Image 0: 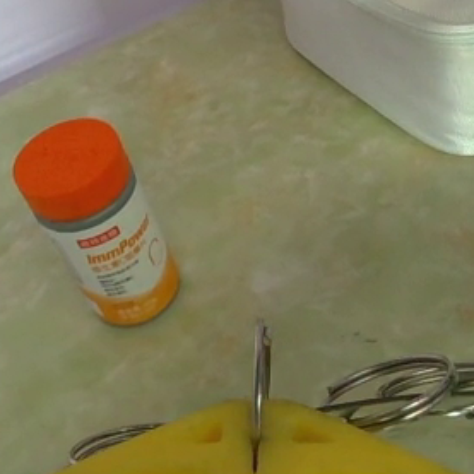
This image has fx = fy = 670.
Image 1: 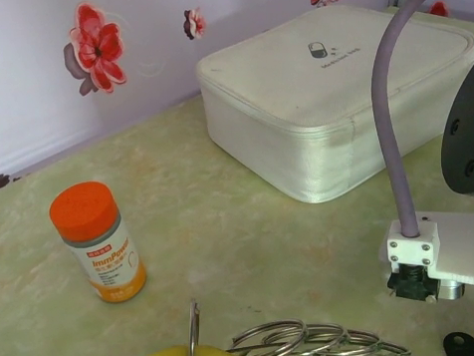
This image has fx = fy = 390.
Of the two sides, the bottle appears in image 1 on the left.
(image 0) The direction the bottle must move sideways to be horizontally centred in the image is right.
